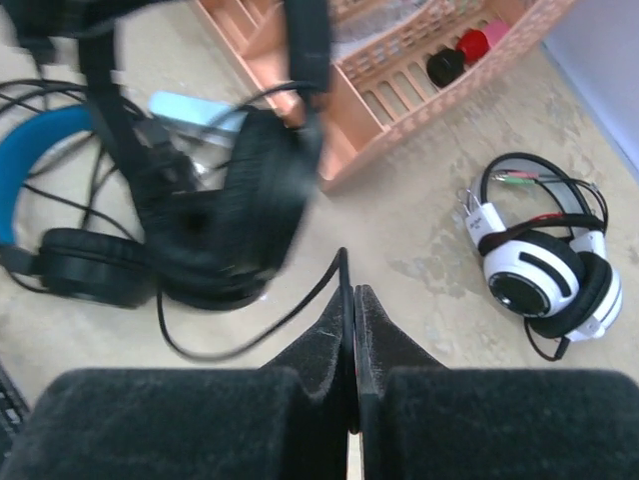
Prompt: With the white-and-black headset at (551, 277) as the goal, is the required motion of the slim all-black headphones at (193, 270) to the left or to the right in the image?
a. right
b. left
Response: a

Prompt: Pick left or right: which side of the peach desk organizer at (386, 100) is the hand on in the photo?
a. left
b. right
Response: a

Prompt: Picture-wise, does getting the peach desk organizer at (386, 100) to the white-and-black headset at (551, 277) require moving it down or up?
a. down
b. up
Response: a

Prompt: Is the slim all-black headphones at (193, 270) closer to the camera or farther from it than the peach desk organizer at (386, 100)?
a. closer
b. farther
Response: a

Prompt: When the peach desk organizer at (386, 100) is moved to the slim all-black headphones at (193, 270), is the motion up or down in the image?
a. up
b. down
Response: b

